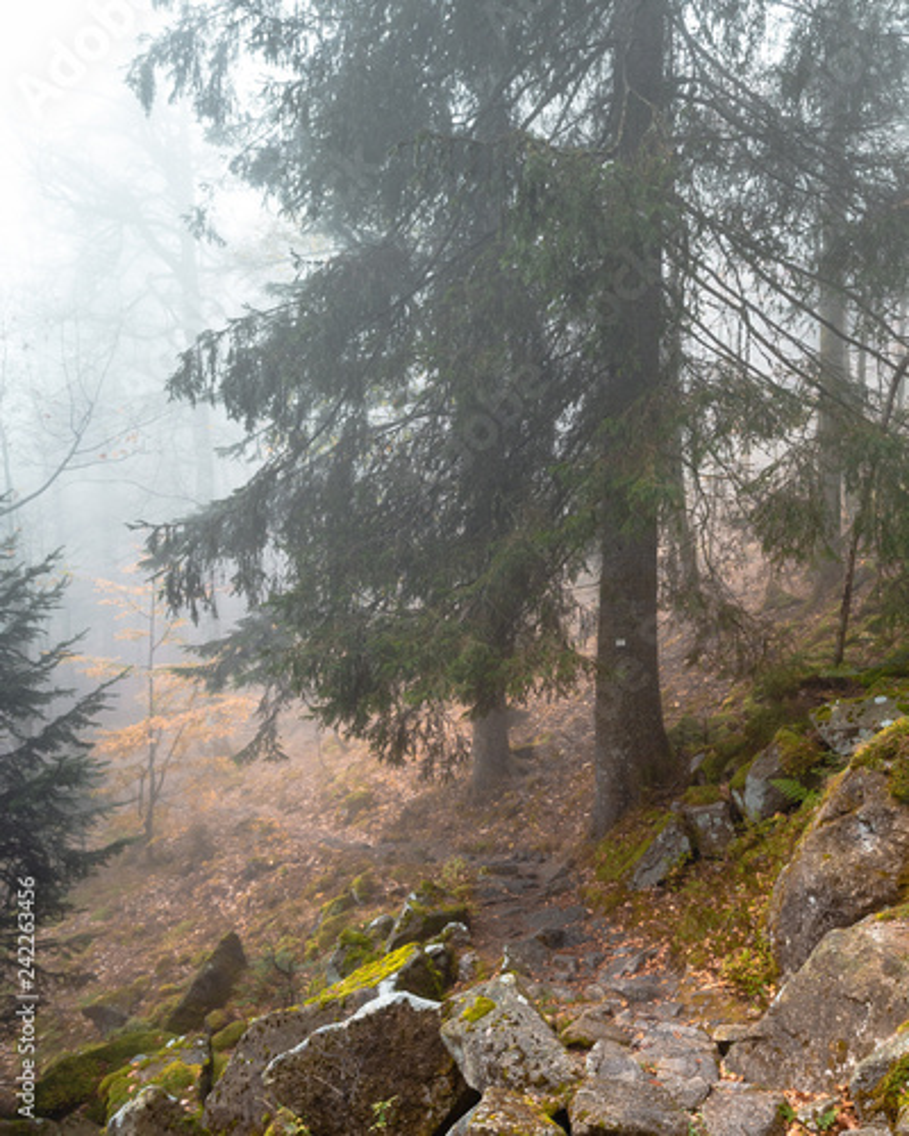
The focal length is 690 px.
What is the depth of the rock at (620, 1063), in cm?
354.5
